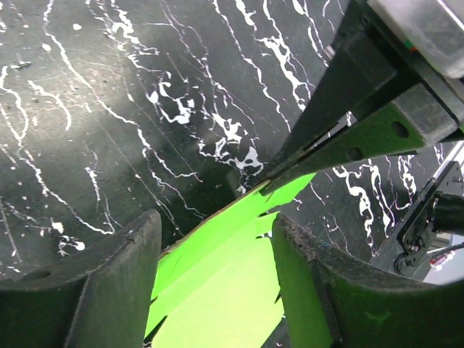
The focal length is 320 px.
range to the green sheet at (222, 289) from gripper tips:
7 inches
